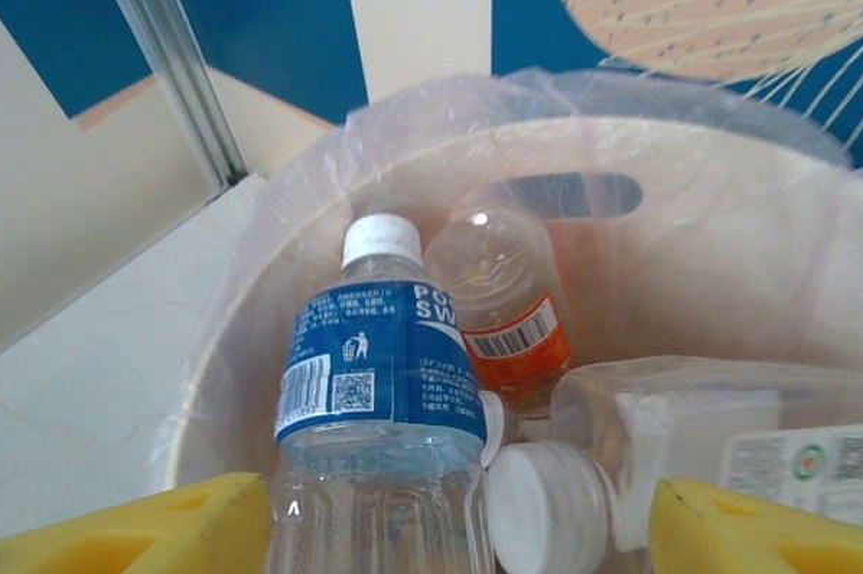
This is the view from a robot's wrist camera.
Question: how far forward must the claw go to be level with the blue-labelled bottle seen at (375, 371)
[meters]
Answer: approximately 0.065m

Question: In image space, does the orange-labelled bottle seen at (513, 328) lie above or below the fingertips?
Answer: above

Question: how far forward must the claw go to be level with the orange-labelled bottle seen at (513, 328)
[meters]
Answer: approximately 0.129m

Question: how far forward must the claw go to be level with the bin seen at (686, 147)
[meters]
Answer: approximately 0.167m

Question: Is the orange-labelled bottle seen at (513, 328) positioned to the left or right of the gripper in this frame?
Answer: right

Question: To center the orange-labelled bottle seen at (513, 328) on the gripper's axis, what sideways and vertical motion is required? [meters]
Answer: right 0.022m; down 0.041m

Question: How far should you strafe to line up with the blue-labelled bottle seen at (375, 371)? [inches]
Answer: left 0.9in

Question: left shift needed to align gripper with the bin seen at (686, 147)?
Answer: no

